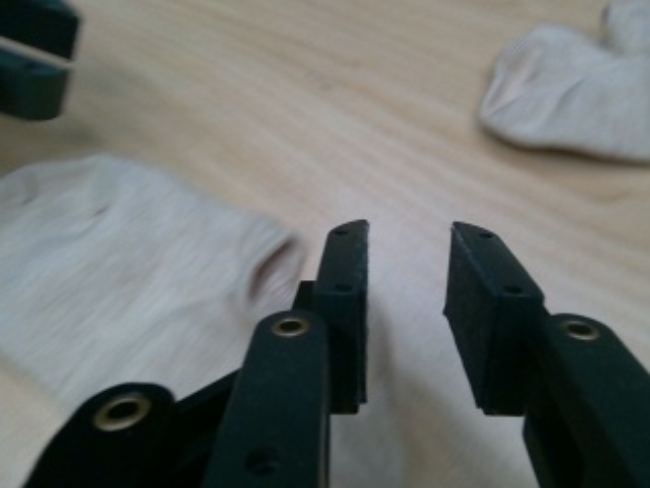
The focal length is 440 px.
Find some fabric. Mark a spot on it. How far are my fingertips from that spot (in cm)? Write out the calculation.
Where the fingertips would meet: pixel (407, 269), depth ≈ 11.2 cm
Fabric: pixel (114, 277), depth ≈ 15.3 cm
Ahead = object depth - fingertip depth = 15.3 - 11.2 = 4.1 cm
Right of the fingertips ≈ -9.8 cm
Down from the fingertips ≈ 0.5 cm
Total distance = √(ahead² + right² + down²) = √(4.1² + (-9.8)² + 0.5²) = 10.6 cm
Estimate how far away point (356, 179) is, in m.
0.17
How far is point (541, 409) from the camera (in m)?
0.07
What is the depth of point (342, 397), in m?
0.08
